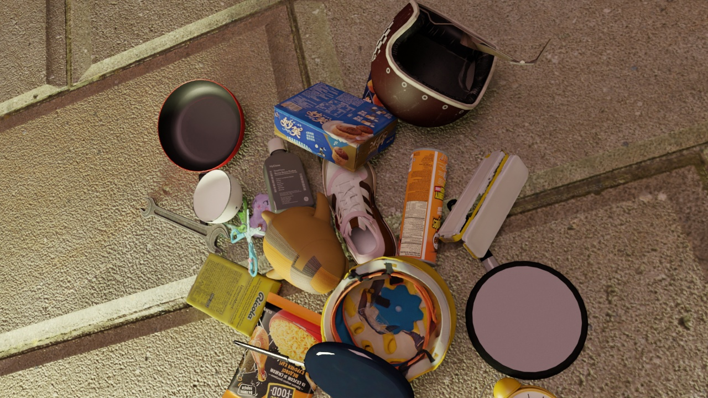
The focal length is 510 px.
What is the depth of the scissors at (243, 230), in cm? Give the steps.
Opposite edges: (244, 197), (253, 264)
True size across the view ≈ 14.2 cm
Size in the image = √((253 − 244)² + (264 − 197)²) = 68 px
Depth = focal length × true size ÷ size in the image = 510 × 14.2 ÷ 68 = 106.5 cm
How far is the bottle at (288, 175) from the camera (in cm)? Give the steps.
Opposite edges: (278, 137), (292, 207)
True size across the view ≈ 15.1 cm
Size in the image = √((292 − 278)² + (207 − 137)²) = 71 px
Depth = focal length × true size ÷ size in the image = 510 × 15.1 ÷ 71 = 108.5 cm
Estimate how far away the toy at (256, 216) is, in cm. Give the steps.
Opposite edges: (262, 193), (255, 227)
True size across the view ≈ 7.6 cm
Size in the image = √((262 − 255)² + (227 − 193)²) = 35 px
Depth = focal length × true size ÷ size in the image = 510 × 7.6 ÷ 35 = 110.7 cm
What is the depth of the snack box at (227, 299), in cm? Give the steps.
Opposite edges: (197, 273), (263, 309)
True size across the view ≈ 15.4 cm
Size in the image = √((263 − 197)² + (309 − 273)²) = 75 px
Depth = focal length × true size ÷ size in the image = 510 × 15.4 ÷ 75 = 104.7 cm
